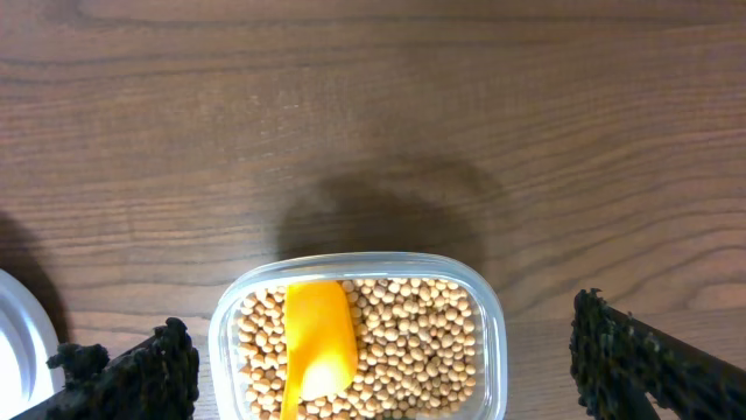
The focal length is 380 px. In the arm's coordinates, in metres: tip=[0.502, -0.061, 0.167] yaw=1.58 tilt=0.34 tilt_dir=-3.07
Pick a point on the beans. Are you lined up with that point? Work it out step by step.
Beans: pixel (408, 351)
Going straight down, the gripper lands at: (375, 256)
Error right in the image ≈ 0.019 m
Error up in the image ≈ -0.062 m
Image right, in the arm's axes = (cos(yaw), sin(yaw)) = (cos(1.58), sin(1.58)) = (-0.009, 1.000)
Image up, in the arm's axes = (-sin(yaw), cos(yaw)) = (-1.000, -0.009)
Move = error right · image right + error up · image up = 0.019 · (-0.009, 1.000) + (-0.062) · (-1.000, -0.009) = (0.062, 0.020) m
New position = tip + move = (0.502, -0.061) + (0.062, 0.020) = (0.564, -0.041) m
Length of the move = √(0.062² + 0.020²) = 0.065 m
Lined up (within 0.02 m)? 0.065 ≥ 0.02, so no
